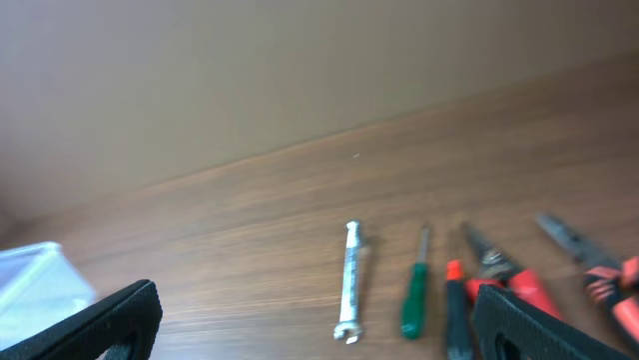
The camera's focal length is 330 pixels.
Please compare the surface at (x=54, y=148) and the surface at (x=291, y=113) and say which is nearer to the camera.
the surface at (x=291, y=113)

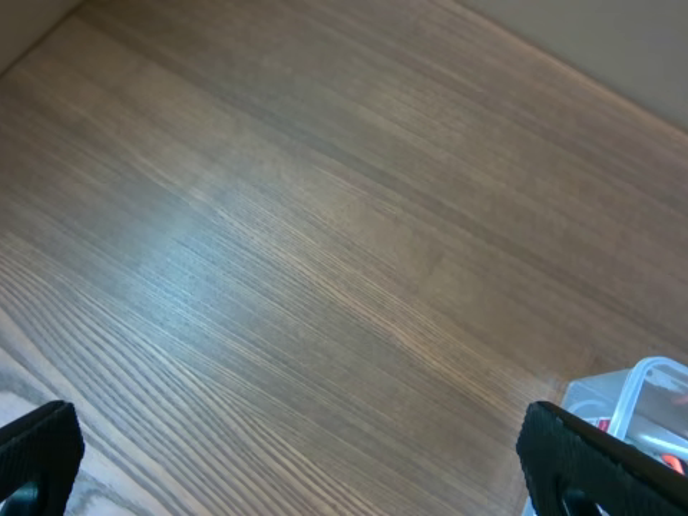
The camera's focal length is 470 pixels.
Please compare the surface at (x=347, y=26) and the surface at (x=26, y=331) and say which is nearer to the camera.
the surface at (x=26, y=331)

